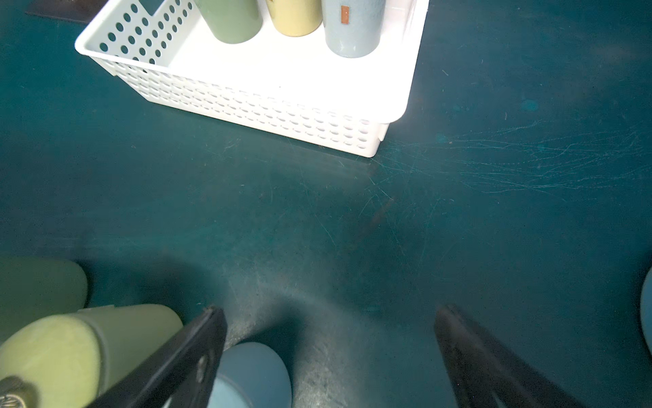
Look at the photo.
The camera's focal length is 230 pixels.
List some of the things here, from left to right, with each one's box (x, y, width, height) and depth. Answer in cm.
- yellow cup: [0, 304, 182, 104]; 13.7 cm
- white plastic basket: [75, 0, 354, 157]; 31.4 cm
- green cup: [195, 0, 68, 44]; 30.8 cm
- blue cup: [322, 0, 64, 58]; 27.5 cm

